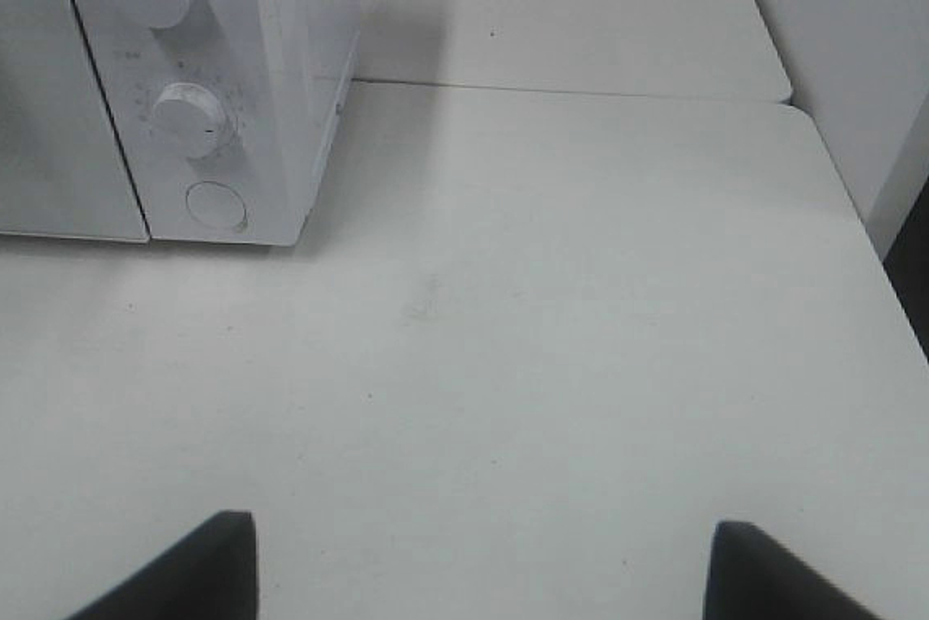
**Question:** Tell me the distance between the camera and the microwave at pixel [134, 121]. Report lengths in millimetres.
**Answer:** The microwave at pixel [134, 121] sits about 463 millimeters away.

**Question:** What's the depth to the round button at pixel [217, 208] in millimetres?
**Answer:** Its depth is about 504 millimeters.

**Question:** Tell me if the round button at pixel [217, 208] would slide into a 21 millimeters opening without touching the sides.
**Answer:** no

